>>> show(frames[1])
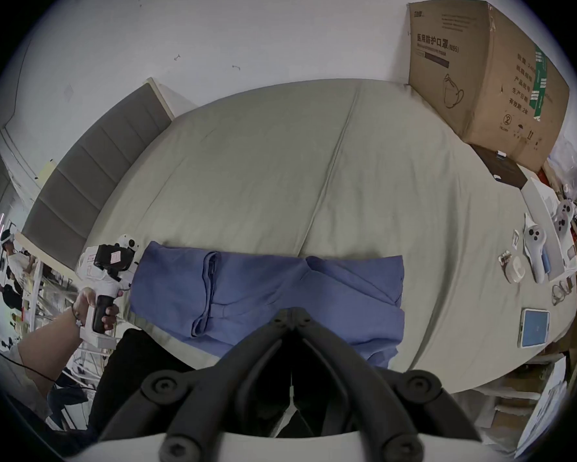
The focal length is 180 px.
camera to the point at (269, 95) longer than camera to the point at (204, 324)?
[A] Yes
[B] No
[A]
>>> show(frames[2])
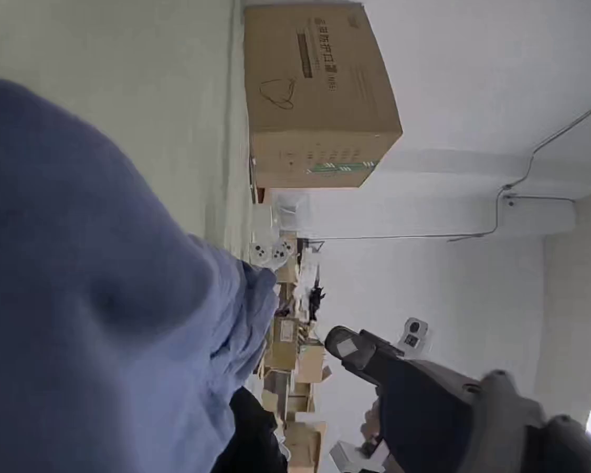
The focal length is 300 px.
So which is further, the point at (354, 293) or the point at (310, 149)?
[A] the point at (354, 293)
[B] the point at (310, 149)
[A]
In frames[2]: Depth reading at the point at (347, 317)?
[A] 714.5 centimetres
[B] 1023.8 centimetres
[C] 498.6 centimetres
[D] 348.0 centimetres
[D]
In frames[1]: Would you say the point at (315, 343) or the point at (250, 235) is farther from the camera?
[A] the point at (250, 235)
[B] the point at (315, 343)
[A]
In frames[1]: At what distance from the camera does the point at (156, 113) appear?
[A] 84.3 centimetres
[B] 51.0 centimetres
[A]
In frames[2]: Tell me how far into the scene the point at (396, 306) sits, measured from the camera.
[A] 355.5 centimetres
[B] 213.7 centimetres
[A]
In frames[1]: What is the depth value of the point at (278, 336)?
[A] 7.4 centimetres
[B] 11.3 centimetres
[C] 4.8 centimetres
[A]
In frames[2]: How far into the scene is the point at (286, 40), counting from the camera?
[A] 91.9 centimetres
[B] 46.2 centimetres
[A]
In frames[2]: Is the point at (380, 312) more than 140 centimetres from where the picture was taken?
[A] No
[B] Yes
[B]
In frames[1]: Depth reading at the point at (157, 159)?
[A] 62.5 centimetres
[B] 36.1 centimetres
[A]
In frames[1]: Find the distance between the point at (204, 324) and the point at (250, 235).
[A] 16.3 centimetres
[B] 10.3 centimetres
[A]
